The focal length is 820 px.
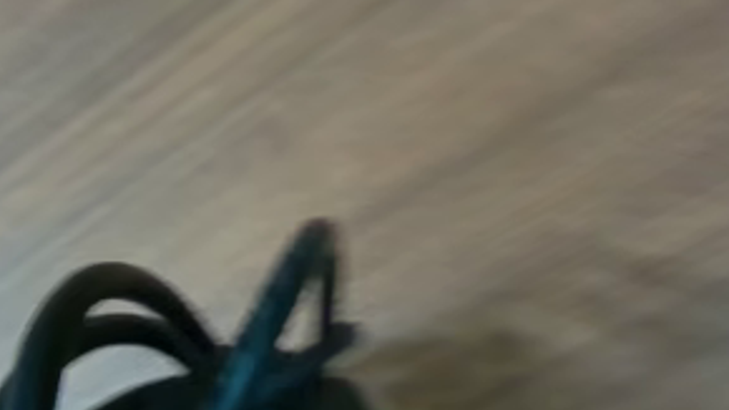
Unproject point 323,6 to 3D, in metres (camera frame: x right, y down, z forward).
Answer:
(-0.013, -0.060, 0.255)

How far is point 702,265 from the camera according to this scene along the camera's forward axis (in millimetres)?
181

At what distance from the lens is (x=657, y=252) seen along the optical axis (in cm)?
18.6

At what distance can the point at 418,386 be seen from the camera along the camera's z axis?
19.4cm

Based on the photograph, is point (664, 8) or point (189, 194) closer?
point (664, 8)

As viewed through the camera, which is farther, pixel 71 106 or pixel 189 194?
pixel 71 106

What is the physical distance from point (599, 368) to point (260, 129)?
0.12 m

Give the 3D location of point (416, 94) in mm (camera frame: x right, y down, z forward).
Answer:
(13, -30, 228)

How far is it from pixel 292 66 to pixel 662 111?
10.7cm

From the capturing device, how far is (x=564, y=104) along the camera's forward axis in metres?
0.21

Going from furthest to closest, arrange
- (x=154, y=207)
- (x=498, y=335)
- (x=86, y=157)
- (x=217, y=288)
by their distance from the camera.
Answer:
1. (x=86, y=157)
2. (x=154, y=207)
3. (x=217, y=288)
4. (x=498, y=335)

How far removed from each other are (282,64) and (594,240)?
0.364 feet

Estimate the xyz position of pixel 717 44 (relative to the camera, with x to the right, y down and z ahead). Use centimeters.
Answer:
(8.2, -3.7, 20.0)

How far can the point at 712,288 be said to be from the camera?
178 millimetres

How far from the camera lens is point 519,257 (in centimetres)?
19.8

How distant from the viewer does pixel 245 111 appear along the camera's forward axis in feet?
0.82

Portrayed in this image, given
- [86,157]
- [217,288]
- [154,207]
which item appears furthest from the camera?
[86,157]

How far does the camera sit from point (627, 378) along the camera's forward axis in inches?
6.95

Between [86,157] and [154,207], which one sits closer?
[154,207]

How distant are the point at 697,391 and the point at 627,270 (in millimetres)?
30

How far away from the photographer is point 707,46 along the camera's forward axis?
0.660 feet

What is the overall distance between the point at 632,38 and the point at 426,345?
0.09 metres

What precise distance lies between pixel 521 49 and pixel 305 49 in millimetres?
66
